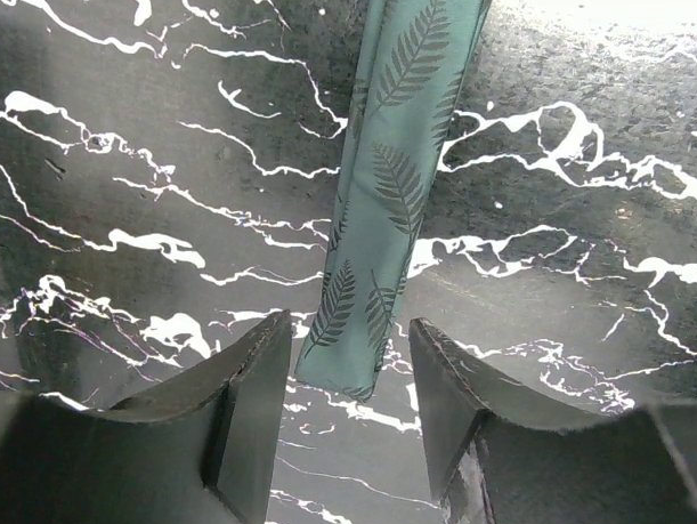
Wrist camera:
Looking through the camera, the spot at (686, 66) is about fifteen centimetres away.
Looking through the camera, the spot at (471, 21) is about fourteen centimetres away.
Looking through the camera, the spot at (496, 190) is about eighteen centimetres away.
Looking through the camera, the spot at (450, 480) is about nine centimetres away.
